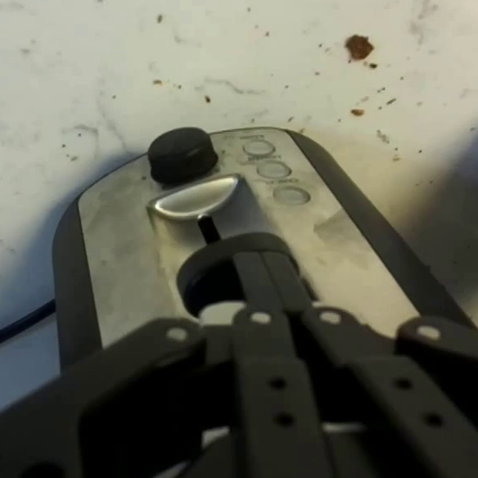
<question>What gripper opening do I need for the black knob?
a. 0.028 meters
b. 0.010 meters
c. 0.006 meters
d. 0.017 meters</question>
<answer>a</answer>
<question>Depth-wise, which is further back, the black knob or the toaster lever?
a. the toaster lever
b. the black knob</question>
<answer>b</answer>
